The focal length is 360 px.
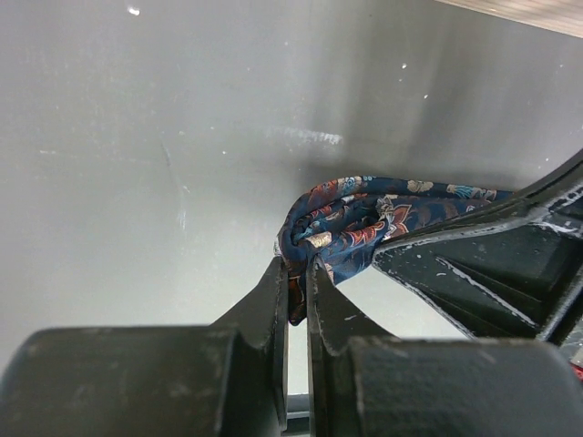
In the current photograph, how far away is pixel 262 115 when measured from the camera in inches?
7.02

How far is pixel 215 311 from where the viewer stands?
0.215 metres

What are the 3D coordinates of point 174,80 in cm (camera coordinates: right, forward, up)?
(-5.6, 16.4, 6.4)

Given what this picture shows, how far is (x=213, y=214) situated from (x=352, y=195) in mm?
75

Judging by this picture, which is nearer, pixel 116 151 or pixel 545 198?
pixel 545 198

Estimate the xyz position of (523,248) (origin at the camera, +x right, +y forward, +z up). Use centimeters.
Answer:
(8.7, 13.5, -1.1)

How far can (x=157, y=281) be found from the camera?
0.653ft

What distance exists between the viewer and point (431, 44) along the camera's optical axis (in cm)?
18.4

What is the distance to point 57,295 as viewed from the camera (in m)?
0.189

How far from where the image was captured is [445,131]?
8.03 inches

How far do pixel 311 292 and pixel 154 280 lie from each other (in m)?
0.127

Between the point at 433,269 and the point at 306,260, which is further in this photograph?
the point at 433,269

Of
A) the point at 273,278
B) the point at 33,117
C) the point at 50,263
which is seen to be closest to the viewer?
the point at 273,278

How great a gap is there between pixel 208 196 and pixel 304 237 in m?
0.070

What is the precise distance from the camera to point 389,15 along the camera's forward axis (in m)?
0.174

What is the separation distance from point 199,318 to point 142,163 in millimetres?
97

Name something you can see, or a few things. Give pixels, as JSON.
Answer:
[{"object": "soft navy floral fabric tie", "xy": [364, 214]}]

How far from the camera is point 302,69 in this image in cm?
17.4
